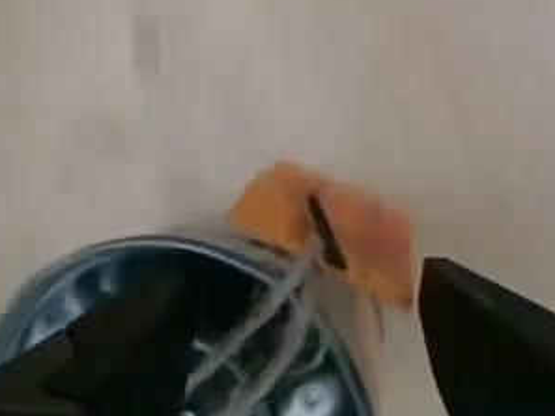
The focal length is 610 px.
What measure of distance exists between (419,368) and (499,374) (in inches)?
4.10

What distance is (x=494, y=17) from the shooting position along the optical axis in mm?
173

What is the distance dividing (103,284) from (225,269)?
0.097ft

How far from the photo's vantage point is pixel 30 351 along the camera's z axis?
68 mm

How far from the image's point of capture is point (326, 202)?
6.89 inches

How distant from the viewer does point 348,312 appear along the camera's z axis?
6.89 inches

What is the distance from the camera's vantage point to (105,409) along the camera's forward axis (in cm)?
6.2

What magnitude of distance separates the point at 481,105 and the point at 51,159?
5.30 inches

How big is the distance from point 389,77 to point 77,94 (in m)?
0.10

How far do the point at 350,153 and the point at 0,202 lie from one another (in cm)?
11.6

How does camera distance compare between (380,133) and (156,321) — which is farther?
(380,133)

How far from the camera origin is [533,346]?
7.4 cm

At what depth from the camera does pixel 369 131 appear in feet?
0.59

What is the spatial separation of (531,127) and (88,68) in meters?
0.14

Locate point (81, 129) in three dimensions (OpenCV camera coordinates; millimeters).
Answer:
(-64, -26, 193)

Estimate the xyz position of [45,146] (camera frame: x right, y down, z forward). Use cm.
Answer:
(-7.6, -2.0, 19.5)

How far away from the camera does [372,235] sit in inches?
6.89

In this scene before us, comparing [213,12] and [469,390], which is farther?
[213,12]

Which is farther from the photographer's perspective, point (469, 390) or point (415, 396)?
point (415, 396)

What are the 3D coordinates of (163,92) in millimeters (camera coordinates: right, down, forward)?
(-36, -37, 188)

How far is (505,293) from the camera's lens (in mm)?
91
